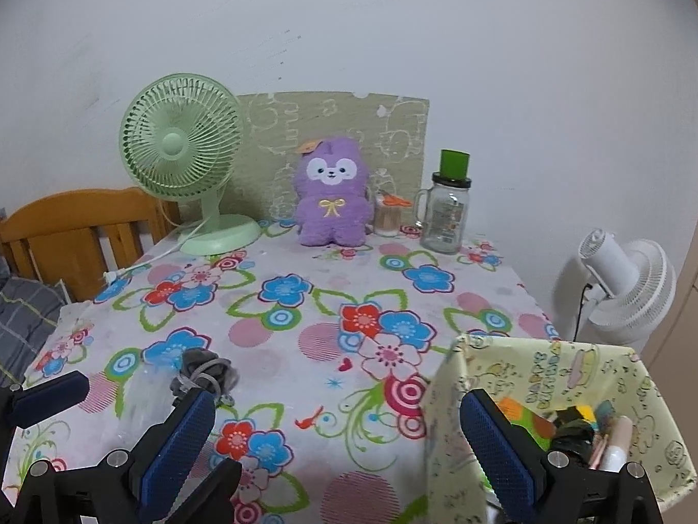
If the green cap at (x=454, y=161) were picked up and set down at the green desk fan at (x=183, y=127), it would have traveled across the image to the left.
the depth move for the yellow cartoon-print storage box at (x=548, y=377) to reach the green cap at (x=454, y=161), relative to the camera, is farther
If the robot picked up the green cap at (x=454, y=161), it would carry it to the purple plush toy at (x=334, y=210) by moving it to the left in the frame.
